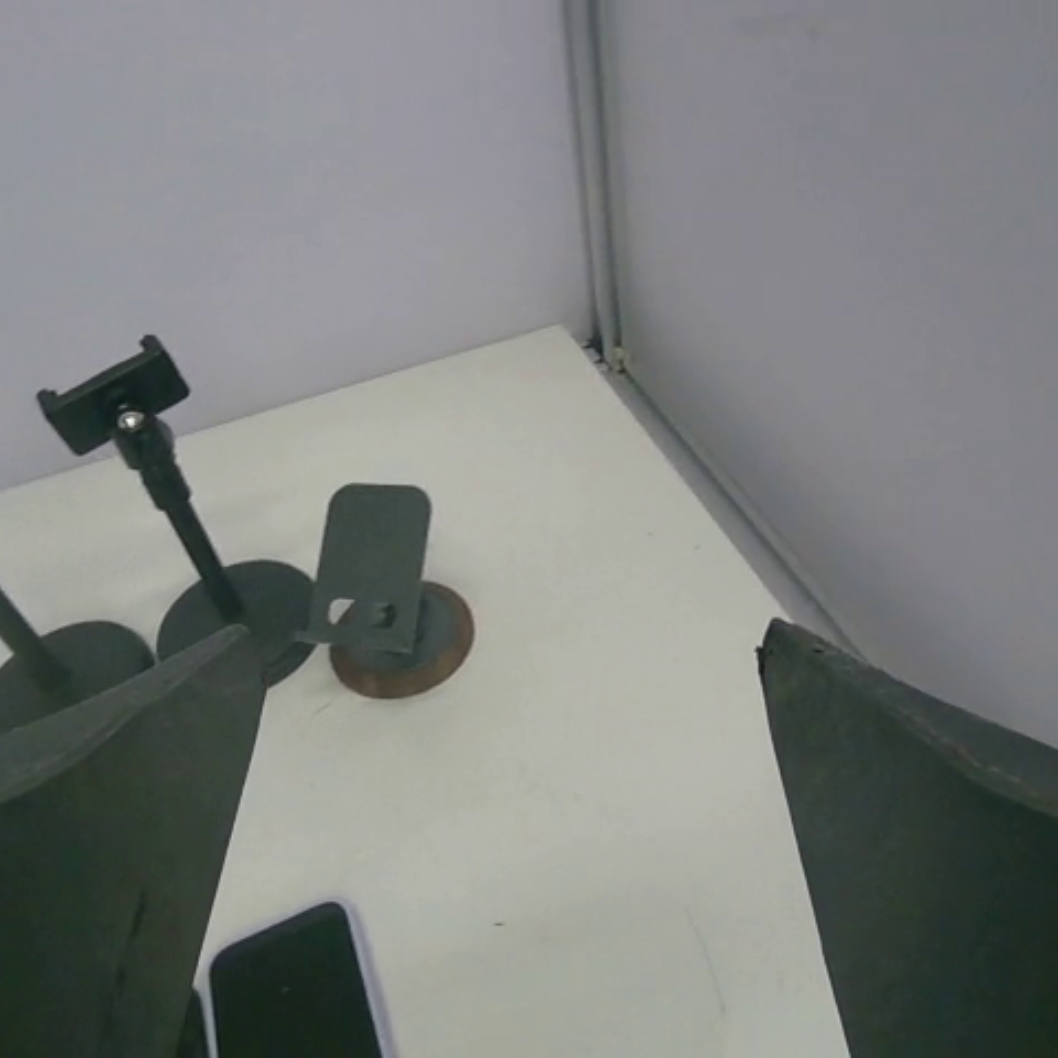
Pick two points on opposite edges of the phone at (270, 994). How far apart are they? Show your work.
Physical size ≈ 7.1 cm
Opposite edges: (212, 1005), (363, 978)
Size in the image = √((363 − 212)² + (1005 − 978)²) = 153 px
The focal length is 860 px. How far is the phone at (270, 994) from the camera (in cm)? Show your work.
Distance = focal length × physical size ÷ size in the image = 860 × 7.1 ÷ 153 = 39.9 cm
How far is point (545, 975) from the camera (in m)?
0.389
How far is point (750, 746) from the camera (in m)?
0.459
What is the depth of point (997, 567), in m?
0.410
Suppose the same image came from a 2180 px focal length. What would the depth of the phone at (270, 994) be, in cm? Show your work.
Distance = focal length × physical size ÷ size in the image = 2180 × 7.1 ÷ 153 = 101.2 cm
